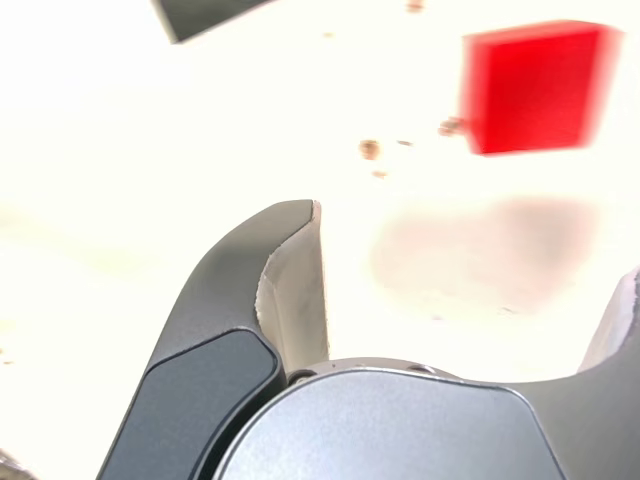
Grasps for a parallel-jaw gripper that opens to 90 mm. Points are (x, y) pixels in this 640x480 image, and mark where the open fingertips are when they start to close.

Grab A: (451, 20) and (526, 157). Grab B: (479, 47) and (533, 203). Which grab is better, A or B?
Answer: A

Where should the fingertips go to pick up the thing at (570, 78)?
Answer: [[434, 92], [606, 75]]

